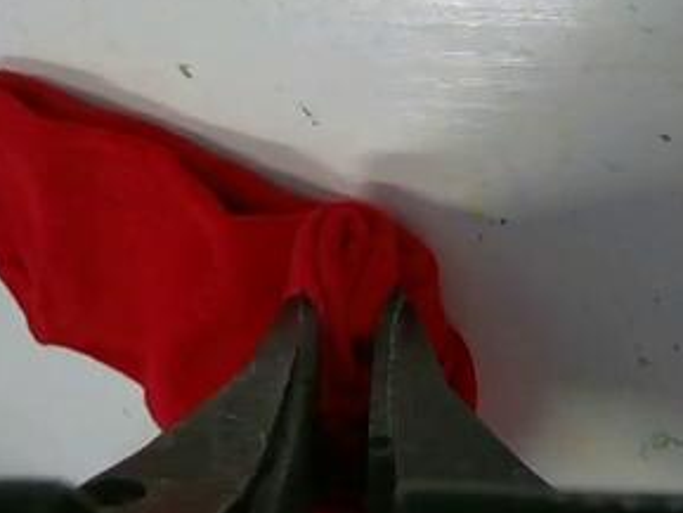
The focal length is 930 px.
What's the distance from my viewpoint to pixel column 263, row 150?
0.164 m.
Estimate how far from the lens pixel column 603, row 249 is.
0.135 m.
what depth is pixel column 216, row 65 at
0.156 m.
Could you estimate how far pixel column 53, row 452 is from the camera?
0.340 m.
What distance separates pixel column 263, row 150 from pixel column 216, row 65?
0.017 m.
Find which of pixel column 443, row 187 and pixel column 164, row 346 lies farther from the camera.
Pixel column 164, row 346.
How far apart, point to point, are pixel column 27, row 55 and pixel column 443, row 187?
0.094 m.
